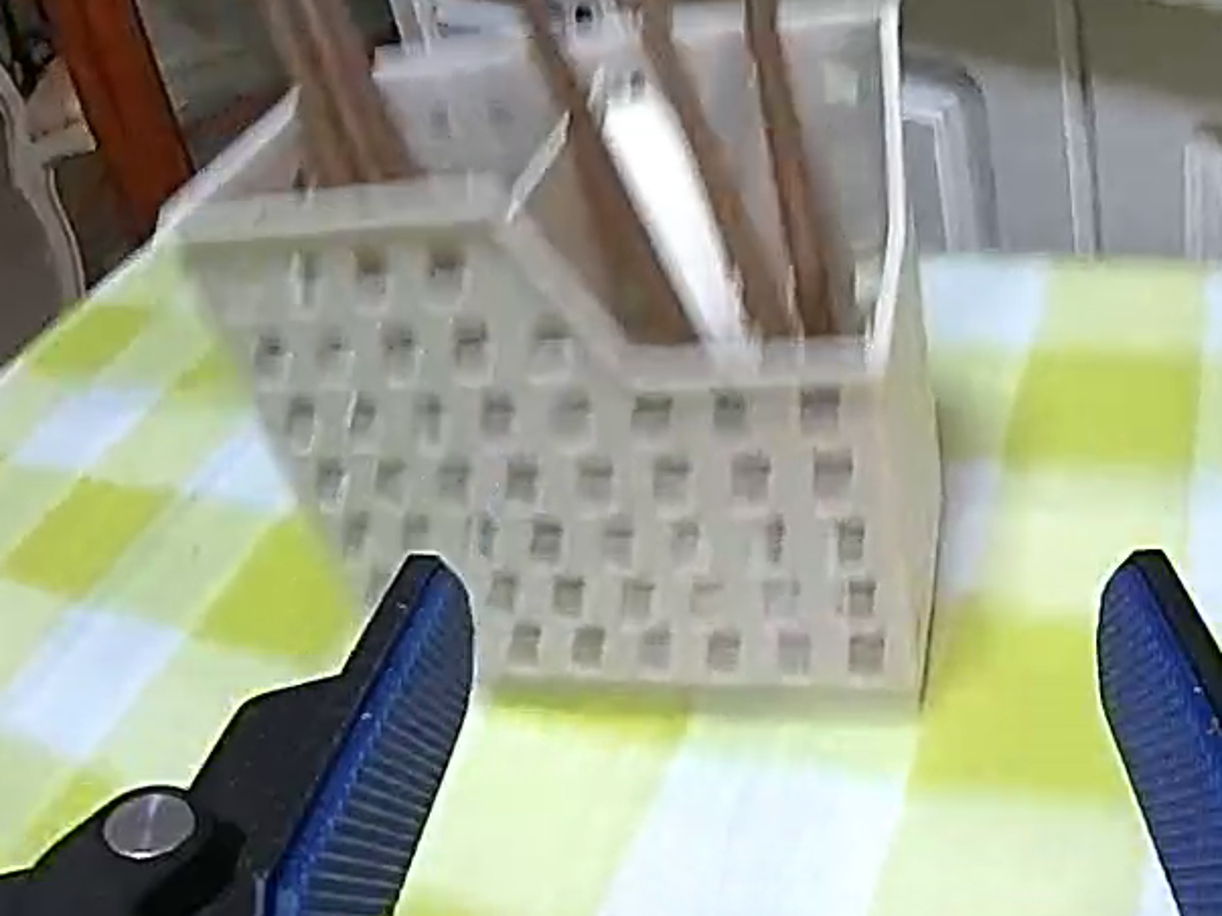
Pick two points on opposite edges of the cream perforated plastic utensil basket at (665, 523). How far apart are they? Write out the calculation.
Real span ≈ 15.7 cm
Edge pixels: (521, 44), (582, 685)
Span in pixels = √((582 − 521)² + (685 − 44)²) = 644 px
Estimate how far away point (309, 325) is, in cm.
24.7
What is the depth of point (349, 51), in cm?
29.3
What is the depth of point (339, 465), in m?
0.27
